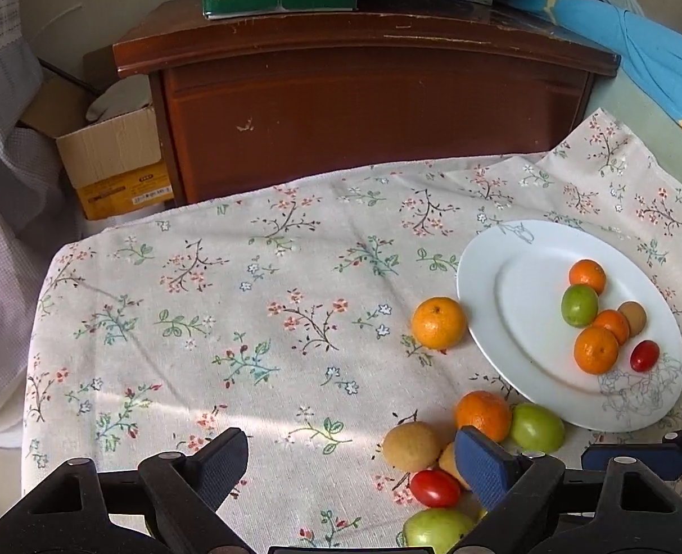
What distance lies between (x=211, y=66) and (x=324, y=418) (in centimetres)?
27.1

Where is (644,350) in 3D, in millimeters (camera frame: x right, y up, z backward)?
(221, -46, -244)

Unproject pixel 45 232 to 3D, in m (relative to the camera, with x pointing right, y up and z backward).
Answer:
(-0.367, 0.068, -0.429)

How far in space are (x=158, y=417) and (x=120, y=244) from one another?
0.169m

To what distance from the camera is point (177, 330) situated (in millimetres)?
271

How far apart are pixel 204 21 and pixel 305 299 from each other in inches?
9.15

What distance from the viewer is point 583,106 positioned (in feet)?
1.347

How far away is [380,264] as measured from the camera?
1.046 ft

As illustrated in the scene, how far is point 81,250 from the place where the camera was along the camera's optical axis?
31.3 centimetres

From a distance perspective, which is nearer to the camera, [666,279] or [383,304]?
[383,304]

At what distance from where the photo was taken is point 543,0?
0.431m

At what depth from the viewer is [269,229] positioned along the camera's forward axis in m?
0.343

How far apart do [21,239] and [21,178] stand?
0.250ft

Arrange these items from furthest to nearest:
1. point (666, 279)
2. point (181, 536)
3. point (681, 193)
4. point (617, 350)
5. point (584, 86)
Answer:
point (584, 86) > point (666, 279) > point (681, 193) > point (617, 350) > point (181, 536)

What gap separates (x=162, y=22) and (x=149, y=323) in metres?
0.264

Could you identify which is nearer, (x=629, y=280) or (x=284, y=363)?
(x=284, y=363)

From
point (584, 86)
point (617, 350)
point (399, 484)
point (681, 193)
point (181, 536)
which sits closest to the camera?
point (181, 536)

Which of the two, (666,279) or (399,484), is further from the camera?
(666,279)

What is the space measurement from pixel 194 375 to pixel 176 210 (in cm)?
17.3

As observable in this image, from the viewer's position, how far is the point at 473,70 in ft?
1.144

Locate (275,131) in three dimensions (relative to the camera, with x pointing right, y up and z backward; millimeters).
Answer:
(-57, 128, -348)

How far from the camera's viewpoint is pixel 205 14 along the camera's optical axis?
10.20 inches

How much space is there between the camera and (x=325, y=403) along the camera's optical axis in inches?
9.33
